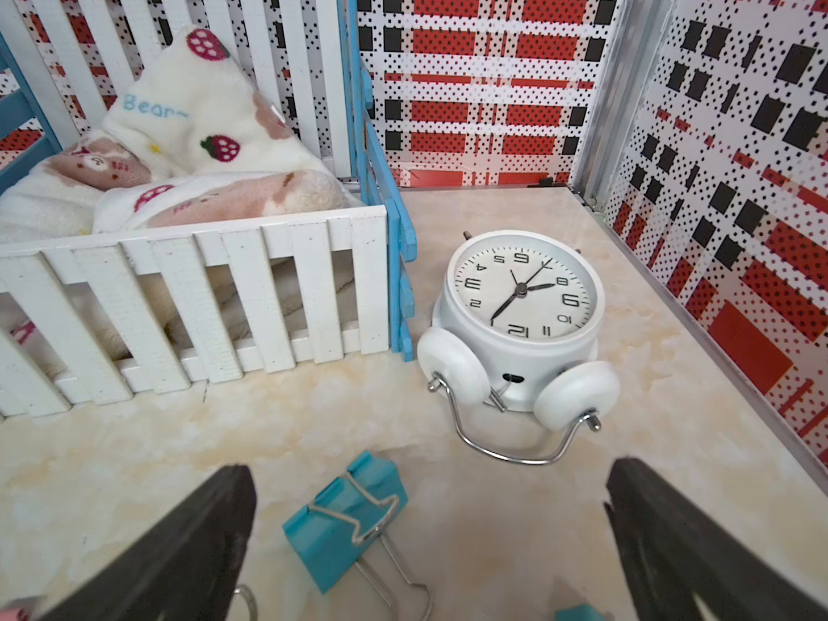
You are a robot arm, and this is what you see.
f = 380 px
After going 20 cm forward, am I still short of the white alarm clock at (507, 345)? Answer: No
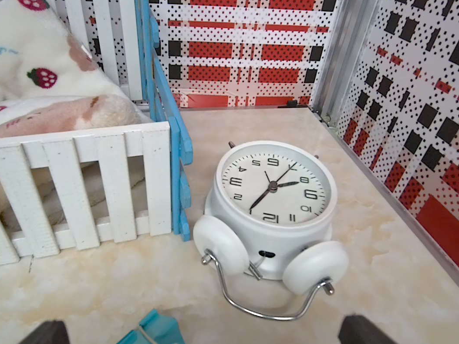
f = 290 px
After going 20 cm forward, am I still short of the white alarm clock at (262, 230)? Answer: No
